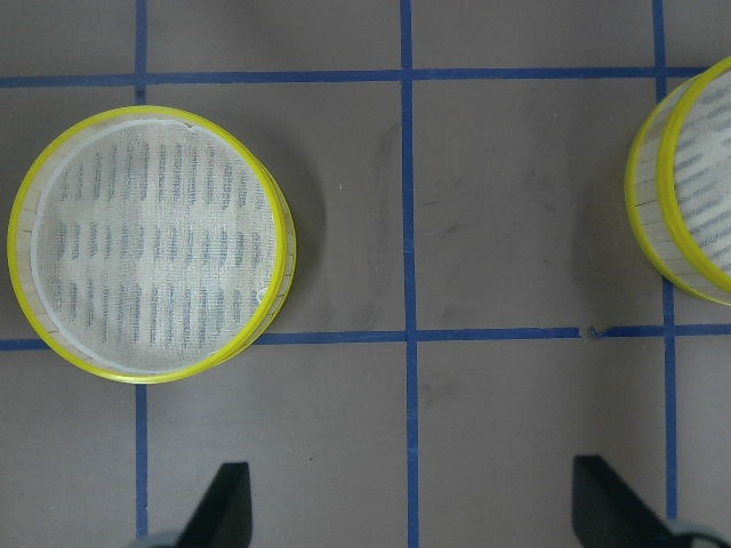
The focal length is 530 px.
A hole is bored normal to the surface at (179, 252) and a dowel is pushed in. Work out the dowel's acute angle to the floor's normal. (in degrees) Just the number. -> 2
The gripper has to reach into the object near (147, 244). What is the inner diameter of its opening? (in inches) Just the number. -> 8.2
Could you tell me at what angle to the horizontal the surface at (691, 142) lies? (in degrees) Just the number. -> 3
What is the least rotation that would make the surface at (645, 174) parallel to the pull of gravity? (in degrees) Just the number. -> 1
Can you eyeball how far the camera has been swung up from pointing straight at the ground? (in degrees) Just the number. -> 1
